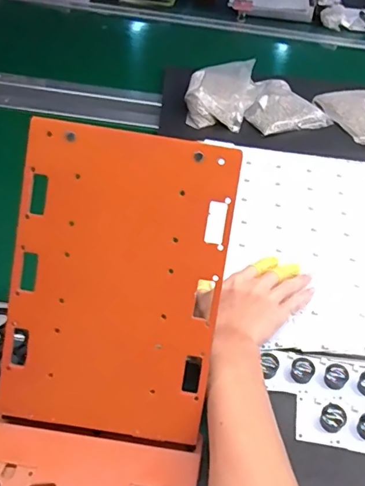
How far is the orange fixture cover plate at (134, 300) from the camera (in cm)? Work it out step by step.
Edges: (140, 132), (93, 431)
Real span ≈ 23.4 cm
Span in the image = sqrt((140 - 93)^2 + (431 - 132)^2) = 303 px
Focal length ≈ 470 px
Distance = focal length * real span / span in the image = 470 * 23.4 / 303 = 36.3 cm
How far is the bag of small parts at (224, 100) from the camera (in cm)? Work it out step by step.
Edges: (235, 61), (235, 133)
Real span ≈ 12.8 cm
Span in the image = 133 - 61 = 72 px
Distance = focal length * real span / span in the image = 470 * 12.8 / 72 = 83.6 cm
